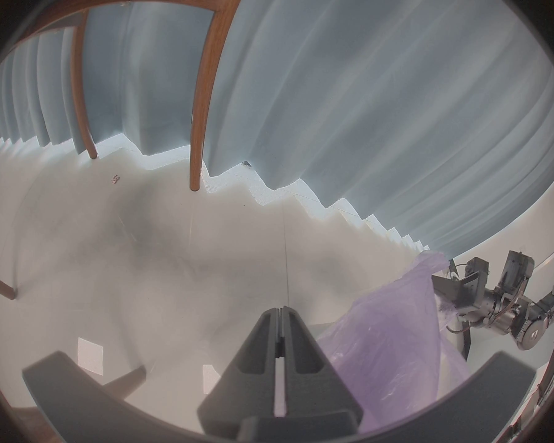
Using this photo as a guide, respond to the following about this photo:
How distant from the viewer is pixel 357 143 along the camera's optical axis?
399mm

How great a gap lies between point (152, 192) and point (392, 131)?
644 mm

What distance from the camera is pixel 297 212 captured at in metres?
0.518

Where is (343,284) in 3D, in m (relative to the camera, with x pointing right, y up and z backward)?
(0.222, -0.207, -0.485)

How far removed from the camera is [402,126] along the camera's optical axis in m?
0.329

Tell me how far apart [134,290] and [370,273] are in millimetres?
738

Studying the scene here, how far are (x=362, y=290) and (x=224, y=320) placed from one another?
18.85 inches

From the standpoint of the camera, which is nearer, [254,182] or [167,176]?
[167,176]

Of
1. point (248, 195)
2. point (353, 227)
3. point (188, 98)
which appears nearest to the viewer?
point (188, 98)

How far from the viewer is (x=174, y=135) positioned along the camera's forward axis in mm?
363

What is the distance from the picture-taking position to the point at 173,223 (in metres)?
0.323

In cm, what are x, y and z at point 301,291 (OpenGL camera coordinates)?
(6.4, -18.1, -39.0)

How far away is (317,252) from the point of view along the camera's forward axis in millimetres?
482

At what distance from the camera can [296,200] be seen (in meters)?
0.546

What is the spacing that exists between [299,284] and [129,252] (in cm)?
39.7

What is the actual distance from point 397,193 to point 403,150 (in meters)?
0.184

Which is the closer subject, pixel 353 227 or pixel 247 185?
pixel 247 185

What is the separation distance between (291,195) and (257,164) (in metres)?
0.163

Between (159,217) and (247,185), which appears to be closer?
(159,217)

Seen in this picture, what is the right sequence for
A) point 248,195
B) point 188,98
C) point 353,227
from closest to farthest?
point 188,98 < point 248,195 < point 353,227

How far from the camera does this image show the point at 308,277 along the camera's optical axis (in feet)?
1.388

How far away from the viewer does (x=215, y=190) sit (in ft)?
1.372

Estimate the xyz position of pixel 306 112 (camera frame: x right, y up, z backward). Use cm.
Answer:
(6.4, 24.1, -31.4)
